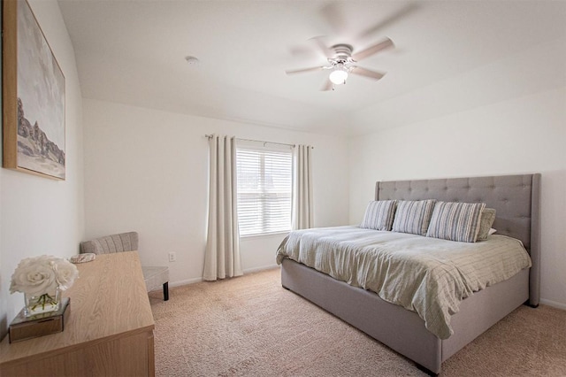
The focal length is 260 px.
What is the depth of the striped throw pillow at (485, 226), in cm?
280.9
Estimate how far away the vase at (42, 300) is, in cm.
95.9
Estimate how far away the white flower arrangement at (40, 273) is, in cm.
92.6
